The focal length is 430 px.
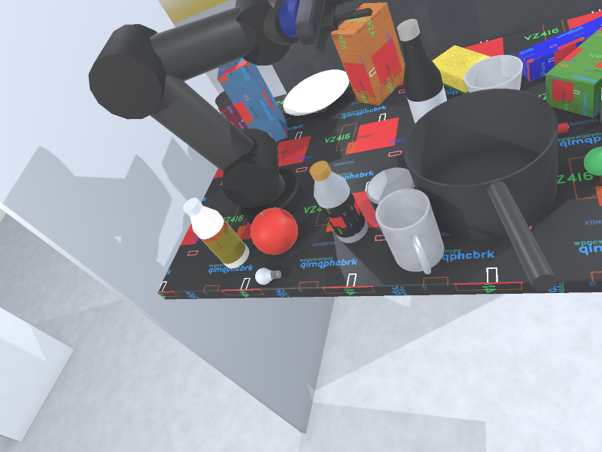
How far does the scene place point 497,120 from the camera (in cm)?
68.0

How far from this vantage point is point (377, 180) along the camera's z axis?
29.29 inches

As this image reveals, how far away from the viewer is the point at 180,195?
106.2cm

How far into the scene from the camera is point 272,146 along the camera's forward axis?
818 millimetres

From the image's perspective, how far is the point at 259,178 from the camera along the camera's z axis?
30.16 inches

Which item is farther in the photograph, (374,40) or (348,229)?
(374,40)

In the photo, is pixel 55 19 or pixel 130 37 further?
pixel 55 19

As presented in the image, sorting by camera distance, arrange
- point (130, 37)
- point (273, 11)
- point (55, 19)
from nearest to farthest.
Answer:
point (130, 37) → point (273, 11) → point (55, 19)

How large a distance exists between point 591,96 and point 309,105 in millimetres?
596

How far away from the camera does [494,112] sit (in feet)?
2.202

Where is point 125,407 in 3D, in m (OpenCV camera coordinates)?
(-0.779, 0.806, 1.914)

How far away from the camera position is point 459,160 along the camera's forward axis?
0.736m

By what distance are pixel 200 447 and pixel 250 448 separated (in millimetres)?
223

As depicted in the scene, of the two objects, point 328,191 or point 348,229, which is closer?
point 328,191

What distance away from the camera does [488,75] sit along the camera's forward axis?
773 millimetres

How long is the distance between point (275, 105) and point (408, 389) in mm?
1027

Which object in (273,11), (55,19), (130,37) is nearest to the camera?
(130,37)

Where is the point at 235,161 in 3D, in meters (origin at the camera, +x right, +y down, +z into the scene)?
(-0.114, -0.113, 0.755)

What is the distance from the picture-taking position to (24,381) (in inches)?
81.98

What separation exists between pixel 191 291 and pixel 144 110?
0.342 metres

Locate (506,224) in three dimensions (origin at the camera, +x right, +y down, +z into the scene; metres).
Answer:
(0.227, -0.001, 0.477)

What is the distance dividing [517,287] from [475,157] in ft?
0.824

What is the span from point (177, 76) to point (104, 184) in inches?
12.38
